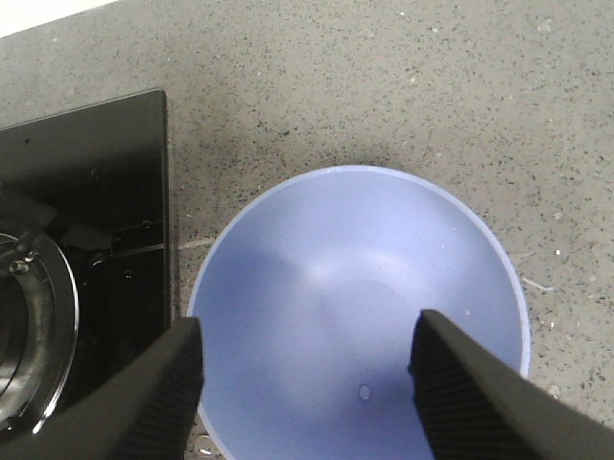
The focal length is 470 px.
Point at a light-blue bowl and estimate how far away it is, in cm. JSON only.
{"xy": [317, 282], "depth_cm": 28.1}
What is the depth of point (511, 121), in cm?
29.5
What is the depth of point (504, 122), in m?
0.295
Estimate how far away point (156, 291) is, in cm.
30.6
